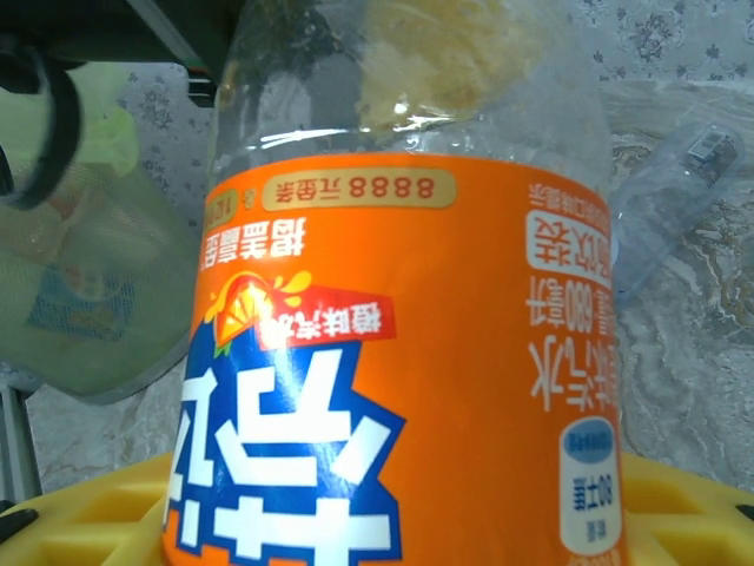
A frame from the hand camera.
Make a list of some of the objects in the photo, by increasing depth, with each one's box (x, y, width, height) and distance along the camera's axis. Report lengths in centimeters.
clear plastic bottle: [163, 0, 464, 566]; 5.1 cm
clear plastic bottle: [609, 124, 137, 181]; 30.8 cm

